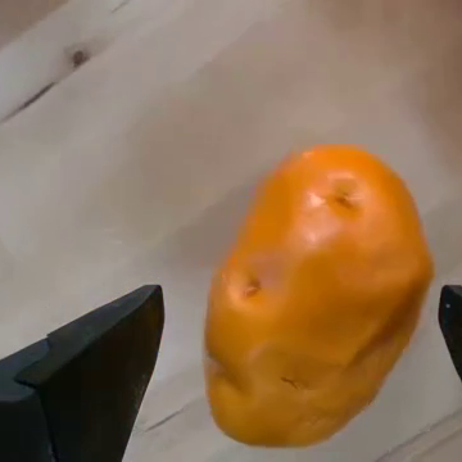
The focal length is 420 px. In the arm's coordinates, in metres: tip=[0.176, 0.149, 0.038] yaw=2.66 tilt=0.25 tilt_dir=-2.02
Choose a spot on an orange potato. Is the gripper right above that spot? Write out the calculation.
Orange potato: at (317, 295)
Where the gripper would land: (306, 306)
Error right in the image ~ 0.001 m
Error up in the image ~ 0.006 m
Image right, in the arm's axes = (cos(yaw), sin(yaw)) = (cos(2.66), sin(2.66)) = (-0.886, 0.463)
Image up, in the arm's axes = (-sin(yaw), cos(yaw)) = (-0.463, -0.886)
Move = error right * image right + error up * image up = 0.001 * (-0.886, 0.463) + 0.006 * (-0.463, -0.886) = (-0.004, -0.005) m
New position = tip + move = (0.176, 0.149) + (-0.004, -0.005) = (0.172, 0.144) m
Distance to move = sqrt((-0.004)**2 + (-0.005)**2) = 0.006 m
Lined up (within 0.02 m)? 0.006 < 0.02, so yes
